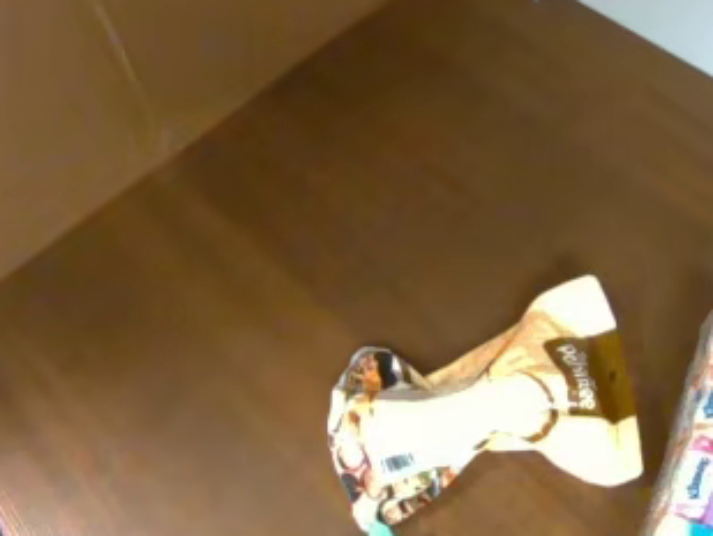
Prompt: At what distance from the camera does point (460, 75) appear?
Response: 0.723 meters

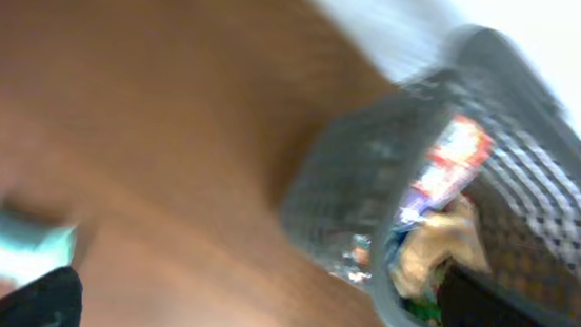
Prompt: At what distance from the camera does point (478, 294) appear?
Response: 0.081 meters

